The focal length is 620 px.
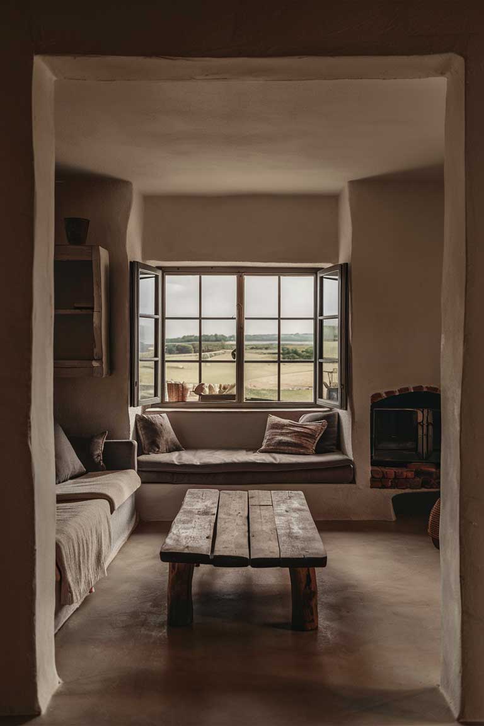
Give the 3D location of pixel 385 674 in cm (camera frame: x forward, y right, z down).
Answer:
(275, 63, 138)

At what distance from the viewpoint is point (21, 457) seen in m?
2.32

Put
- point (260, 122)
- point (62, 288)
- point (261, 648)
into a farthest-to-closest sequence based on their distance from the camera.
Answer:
point (62, 288)
point (260, 122)
point (261, 648)

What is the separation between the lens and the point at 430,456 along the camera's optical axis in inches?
218

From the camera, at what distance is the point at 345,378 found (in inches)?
220

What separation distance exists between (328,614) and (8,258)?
251 centimetres

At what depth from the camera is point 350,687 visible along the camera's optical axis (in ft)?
8.63

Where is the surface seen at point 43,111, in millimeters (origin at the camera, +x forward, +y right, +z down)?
(2443, -779, -987)

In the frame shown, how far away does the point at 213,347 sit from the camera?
639 cm

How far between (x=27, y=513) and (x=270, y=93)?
8.74 ft

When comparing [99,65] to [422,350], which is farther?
[422,350]

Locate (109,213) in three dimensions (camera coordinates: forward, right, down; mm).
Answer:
(5484, -1164, -1314)

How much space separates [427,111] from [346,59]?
1788 mm

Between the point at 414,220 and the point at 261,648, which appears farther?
the point at 414,220

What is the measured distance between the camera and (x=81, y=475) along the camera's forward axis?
15.9ft

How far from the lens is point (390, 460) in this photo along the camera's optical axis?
557cm

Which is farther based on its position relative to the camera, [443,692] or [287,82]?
[287,82]

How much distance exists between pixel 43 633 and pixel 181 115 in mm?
3051

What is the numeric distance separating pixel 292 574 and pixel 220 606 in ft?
1.90

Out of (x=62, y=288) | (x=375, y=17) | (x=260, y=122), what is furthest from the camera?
(x=62, y=288)

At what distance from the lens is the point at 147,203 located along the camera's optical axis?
590 centimetres

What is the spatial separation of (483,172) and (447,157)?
0.27 m

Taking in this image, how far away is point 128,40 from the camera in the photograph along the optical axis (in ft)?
7.63
